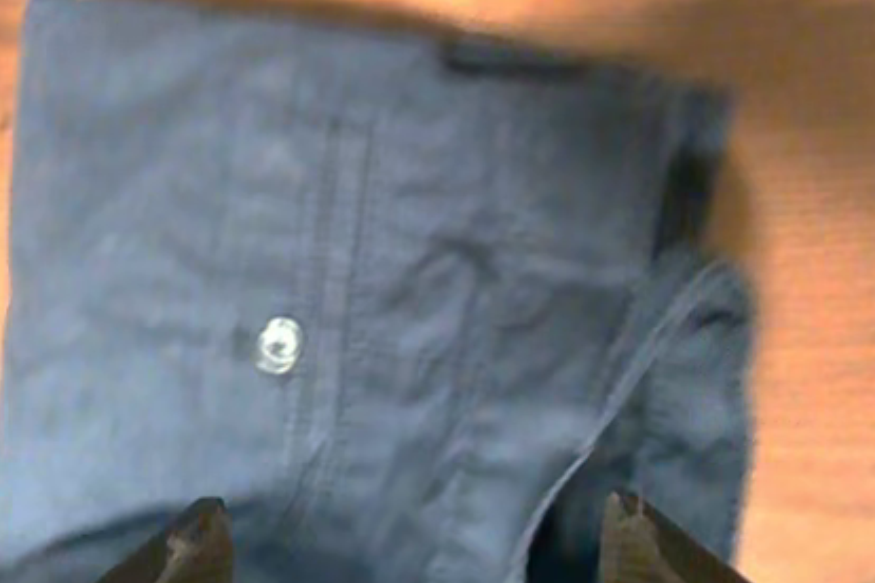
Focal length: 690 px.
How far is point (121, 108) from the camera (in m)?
0.25
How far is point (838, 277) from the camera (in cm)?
21.6
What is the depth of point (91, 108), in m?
0.25
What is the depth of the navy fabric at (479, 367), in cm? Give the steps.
Real size ≈ 26.5 cm
Edge pixels: (8, 322), (742, 393)
Apparent size = √((742 − 8)² + (393 − 322)²) = 737 px
Depth = focal length × real size / apparent size = 690 × 26.5 / 737 = 24.8 cm
